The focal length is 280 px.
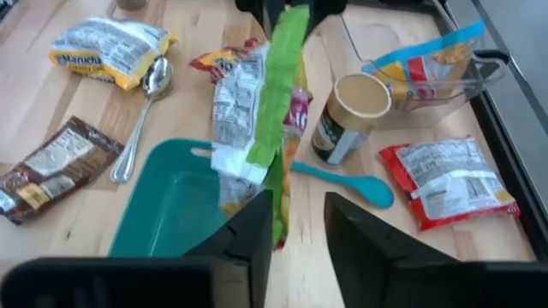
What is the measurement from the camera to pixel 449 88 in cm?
31.6

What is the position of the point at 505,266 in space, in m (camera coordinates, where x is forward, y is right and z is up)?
(0.035, 0.029, -0.014)

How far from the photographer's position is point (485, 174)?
33.4cm

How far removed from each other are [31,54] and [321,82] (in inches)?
16.39

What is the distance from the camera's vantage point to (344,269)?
80 mm

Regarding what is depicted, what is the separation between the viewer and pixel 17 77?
1.198ft

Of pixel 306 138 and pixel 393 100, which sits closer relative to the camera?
pixel 393 100

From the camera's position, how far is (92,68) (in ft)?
1.212

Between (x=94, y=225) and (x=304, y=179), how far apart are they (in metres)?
0.236

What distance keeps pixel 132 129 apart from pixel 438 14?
0.591 metres

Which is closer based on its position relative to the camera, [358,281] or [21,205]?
[358,281]

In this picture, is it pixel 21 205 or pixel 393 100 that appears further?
pixel 393 100

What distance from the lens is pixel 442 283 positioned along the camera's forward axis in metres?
0.042

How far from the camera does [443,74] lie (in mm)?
303

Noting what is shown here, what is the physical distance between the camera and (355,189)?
0.339m

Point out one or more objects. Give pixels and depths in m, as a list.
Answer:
- jar (348, 117): 0.267 m
- blue spoon (347, 181): 0.339 m

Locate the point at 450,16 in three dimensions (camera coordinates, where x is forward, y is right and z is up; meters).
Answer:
(0.537, 0.345, 0.269)

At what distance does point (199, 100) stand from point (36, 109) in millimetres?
199
